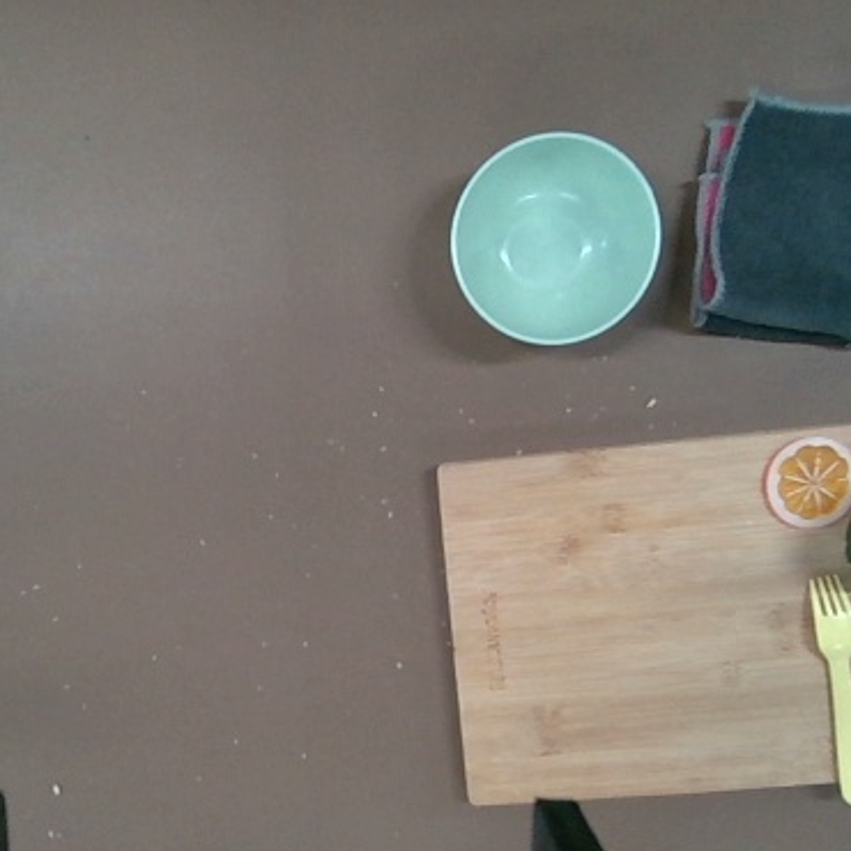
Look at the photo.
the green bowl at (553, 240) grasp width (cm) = 11.9
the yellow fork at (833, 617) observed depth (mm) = 559
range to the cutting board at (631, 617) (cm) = 58.3
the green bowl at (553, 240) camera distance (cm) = 55.1
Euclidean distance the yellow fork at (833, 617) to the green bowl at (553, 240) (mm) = 297
